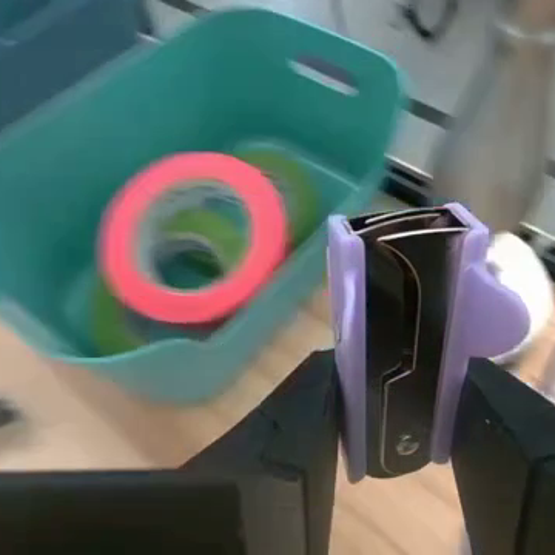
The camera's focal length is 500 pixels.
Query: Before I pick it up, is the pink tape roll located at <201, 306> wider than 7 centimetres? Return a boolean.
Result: True
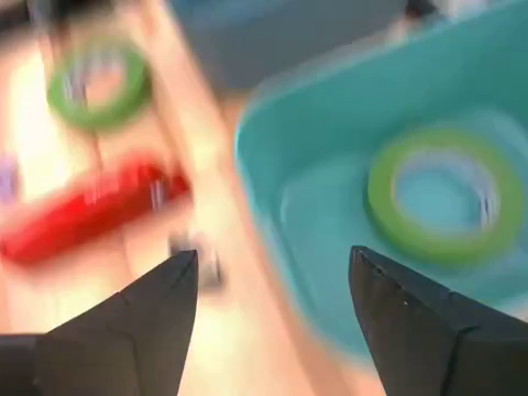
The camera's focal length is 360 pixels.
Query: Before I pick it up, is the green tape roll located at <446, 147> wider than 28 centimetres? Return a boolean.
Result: False
